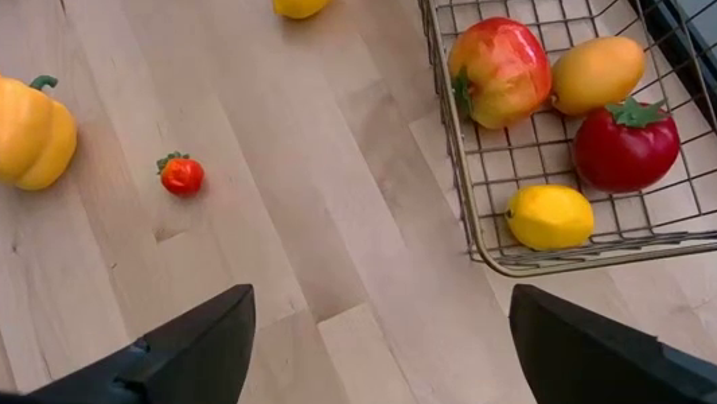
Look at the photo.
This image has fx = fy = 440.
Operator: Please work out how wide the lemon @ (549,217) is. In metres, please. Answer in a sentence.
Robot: To fit around the lemon @ (549,217), the fingers should spread 0.061 metres.
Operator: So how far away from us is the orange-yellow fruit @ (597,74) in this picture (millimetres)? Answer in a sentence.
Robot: The camera sees the orange-yellow fruit @ (597,74) at a depth of 337 millimetres.
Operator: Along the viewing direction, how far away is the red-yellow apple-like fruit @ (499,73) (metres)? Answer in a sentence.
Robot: In this image, the depth of the red-yellow apple-like fruit @ (499,73) is roughly 0.317 metres.
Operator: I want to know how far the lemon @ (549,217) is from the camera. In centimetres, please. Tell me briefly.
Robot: The camera is separated from the lemon @ (549,217) by 32.2 centimetres.
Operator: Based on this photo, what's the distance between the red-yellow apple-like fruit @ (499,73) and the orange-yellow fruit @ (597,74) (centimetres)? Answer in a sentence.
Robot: The actual distance between the red-yellow apple-like fruit @ (499,73) and the orange-yellow fruit @ (597,74) is close to 8.7 centimetres.
